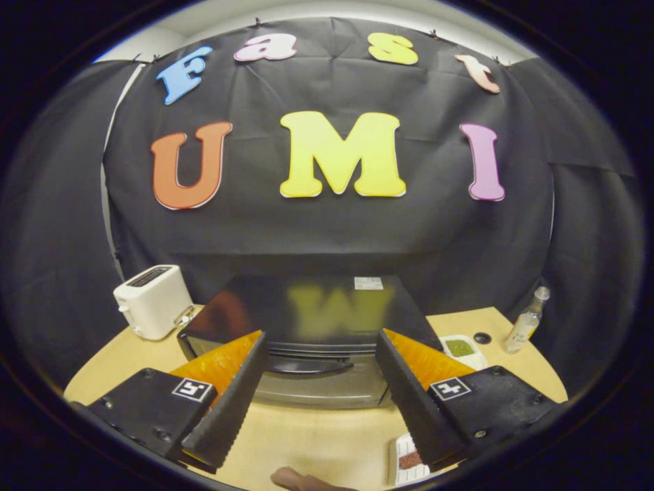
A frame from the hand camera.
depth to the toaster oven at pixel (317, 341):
9.0 inches
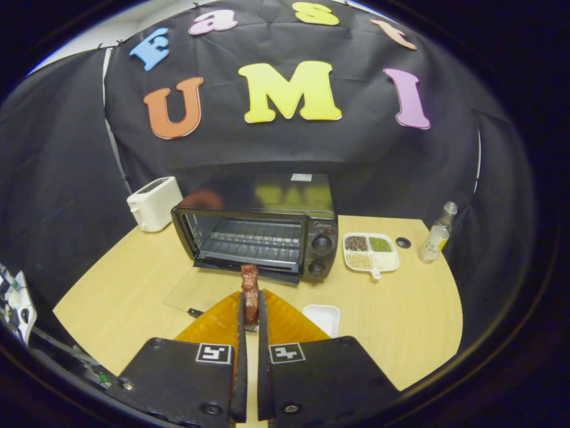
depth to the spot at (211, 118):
24.7 inches
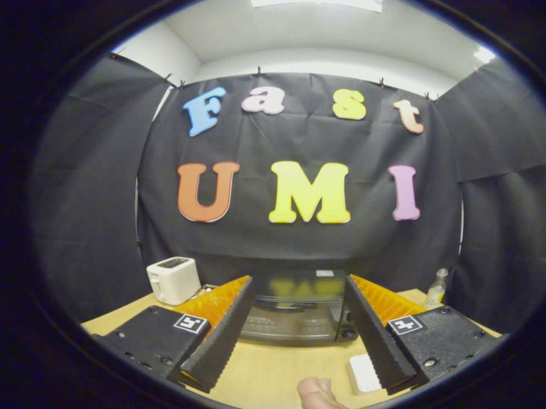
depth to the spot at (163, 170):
33.4 inches
